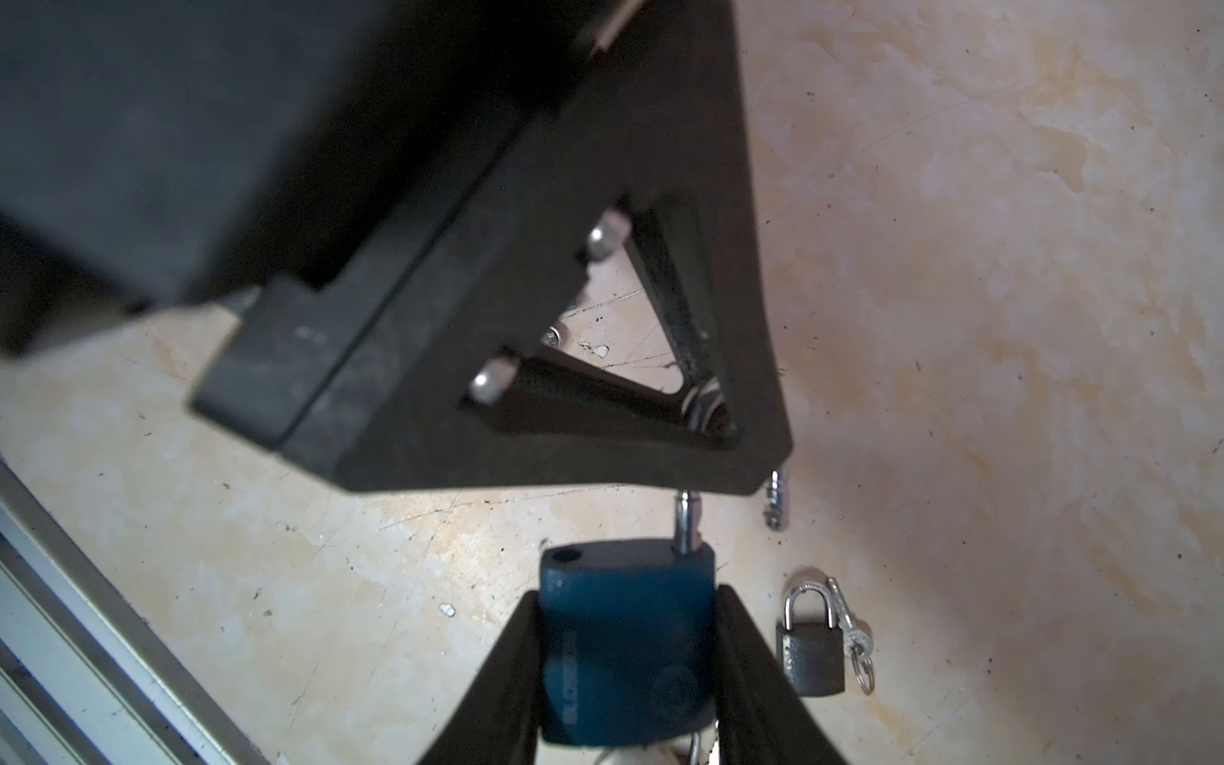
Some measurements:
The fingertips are 126 millimeters off the tabletop.
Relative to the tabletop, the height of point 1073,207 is 0 millimeters.
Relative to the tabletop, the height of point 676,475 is 143 millimeters.
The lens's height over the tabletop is 222 millimeters.
